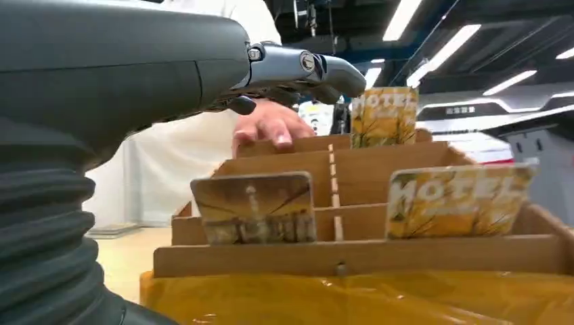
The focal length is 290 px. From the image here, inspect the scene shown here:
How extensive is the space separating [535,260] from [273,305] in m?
0.11

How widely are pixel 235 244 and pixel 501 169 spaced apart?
0.384 feet

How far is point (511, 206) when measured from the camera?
11.4cm

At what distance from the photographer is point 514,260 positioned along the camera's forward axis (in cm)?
11.7

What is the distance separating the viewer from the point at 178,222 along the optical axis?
17.2 centimetres

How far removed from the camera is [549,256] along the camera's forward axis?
114mm

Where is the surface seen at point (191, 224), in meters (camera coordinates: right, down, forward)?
(-0.059, 0.035, 0.170)

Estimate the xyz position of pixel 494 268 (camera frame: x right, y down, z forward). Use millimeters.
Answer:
(84, 43, 118)

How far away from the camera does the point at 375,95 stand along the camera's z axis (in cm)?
22.2

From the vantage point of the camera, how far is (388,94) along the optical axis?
0.22 metres

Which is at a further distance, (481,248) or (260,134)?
(260,134)

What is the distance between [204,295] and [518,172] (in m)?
0.14

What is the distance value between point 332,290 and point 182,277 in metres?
0.07

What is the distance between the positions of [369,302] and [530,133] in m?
1.19

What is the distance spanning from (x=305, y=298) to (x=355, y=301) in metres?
0.02

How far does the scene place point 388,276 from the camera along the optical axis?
4.86 inches

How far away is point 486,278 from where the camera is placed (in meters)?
0.11

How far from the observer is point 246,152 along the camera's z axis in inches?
10.56

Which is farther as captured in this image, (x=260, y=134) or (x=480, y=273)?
(x=260, y=134)

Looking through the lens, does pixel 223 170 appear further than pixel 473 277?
Yes

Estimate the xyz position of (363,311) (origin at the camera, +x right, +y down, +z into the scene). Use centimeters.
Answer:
(2.9, 6.0, 11.8)
